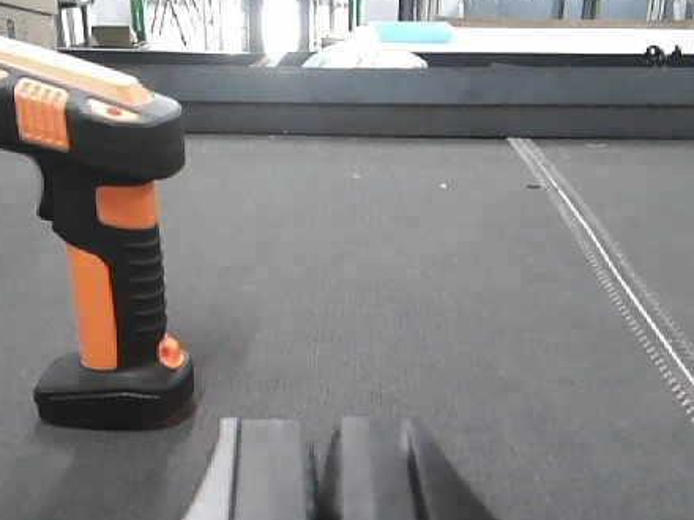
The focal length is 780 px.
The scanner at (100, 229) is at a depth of 34.8 cm.
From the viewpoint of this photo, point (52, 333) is 47.0 cm away.
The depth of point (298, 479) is 9.6 cm.
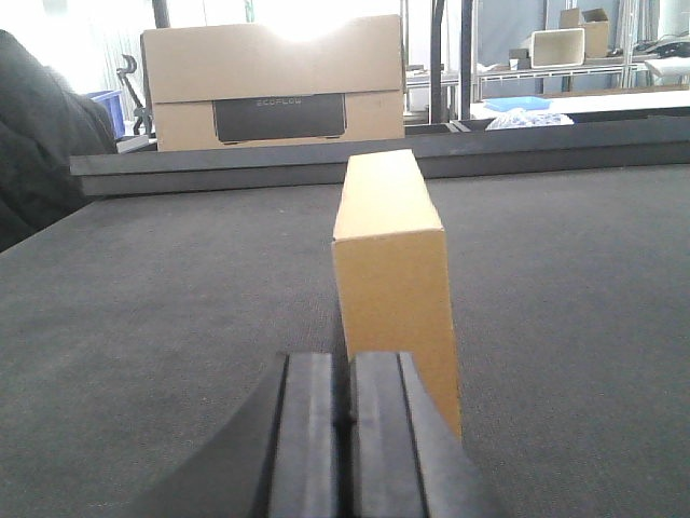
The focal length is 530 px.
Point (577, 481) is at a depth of 28.8 cm.
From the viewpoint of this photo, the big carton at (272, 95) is 97.2 cm away.
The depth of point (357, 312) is 25.6 cm.
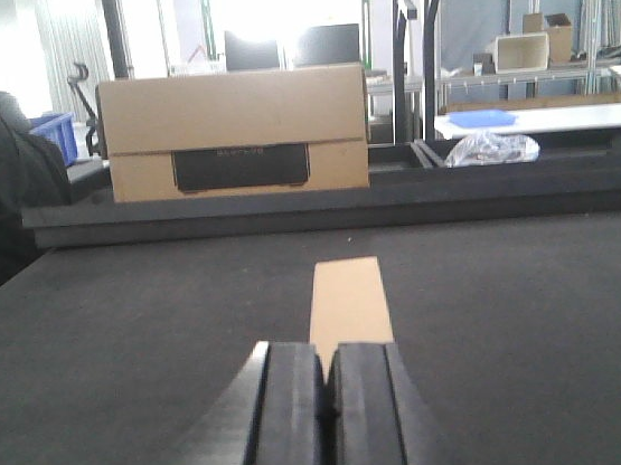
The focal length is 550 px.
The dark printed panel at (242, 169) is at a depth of 99.4 cm.
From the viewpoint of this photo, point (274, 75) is 95.1 cm away.
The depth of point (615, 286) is 70.5 cm.
